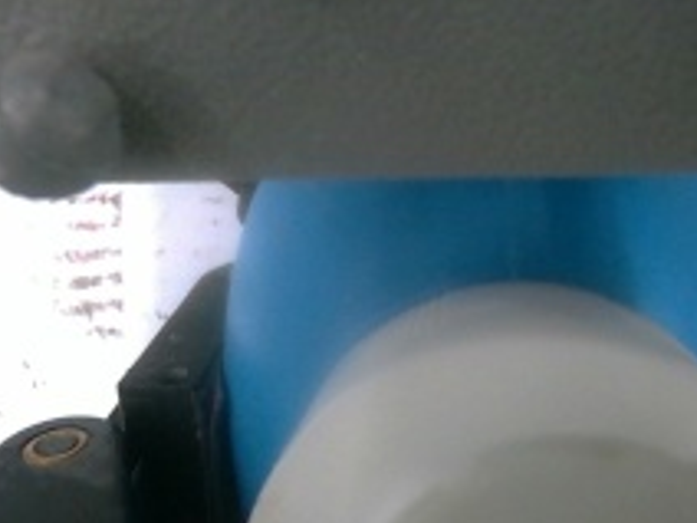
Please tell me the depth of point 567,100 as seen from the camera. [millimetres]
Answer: 48 millimeters
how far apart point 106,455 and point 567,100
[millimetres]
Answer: 56 millimeters
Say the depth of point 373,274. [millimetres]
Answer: 74 millimeters
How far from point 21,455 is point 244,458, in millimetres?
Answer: 22 millimeters
